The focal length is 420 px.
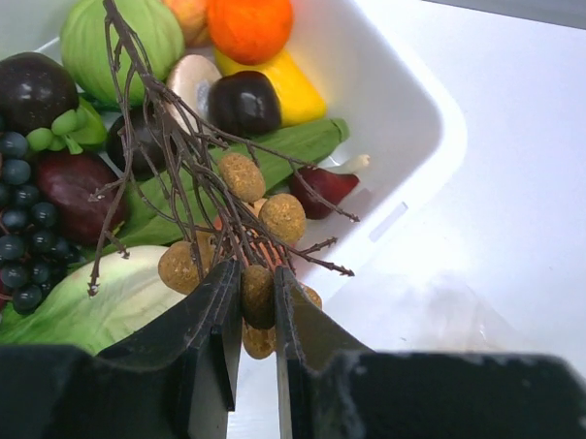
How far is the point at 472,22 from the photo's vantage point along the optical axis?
531 mm

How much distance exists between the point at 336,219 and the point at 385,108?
102 mm

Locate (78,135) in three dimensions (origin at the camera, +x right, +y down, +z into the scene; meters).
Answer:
(-0.169, -0.066, 0.321)

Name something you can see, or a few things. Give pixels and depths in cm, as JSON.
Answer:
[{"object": "dark plum", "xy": [243, 100], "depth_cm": 34.1}, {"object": "white bin", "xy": [427, 114], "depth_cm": 32.8}]

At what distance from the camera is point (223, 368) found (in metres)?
0.098

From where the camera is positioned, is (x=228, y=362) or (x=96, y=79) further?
(x=96, y=79)

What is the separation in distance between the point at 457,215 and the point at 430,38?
0.214 meters

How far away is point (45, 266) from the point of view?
0.298 m

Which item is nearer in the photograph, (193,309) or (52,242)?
(193,309)

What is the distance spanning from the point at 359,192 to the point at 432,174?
0.265 feet

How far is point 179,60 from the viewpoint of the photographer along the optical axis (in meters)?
0.338

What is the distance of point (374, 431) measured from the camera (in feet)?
0.096

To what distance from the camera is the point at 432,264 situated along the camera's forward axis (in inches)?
18.37

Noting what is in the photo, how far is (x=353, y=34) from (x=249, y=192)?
20.5cm

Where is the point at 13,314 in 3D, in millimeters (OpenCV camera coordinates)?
(-223, 76, 320)

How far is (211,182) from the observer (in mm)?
182

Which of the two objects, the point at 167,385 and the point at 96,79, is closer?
the point at 167,385

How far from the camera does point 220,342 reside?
0.301 feet
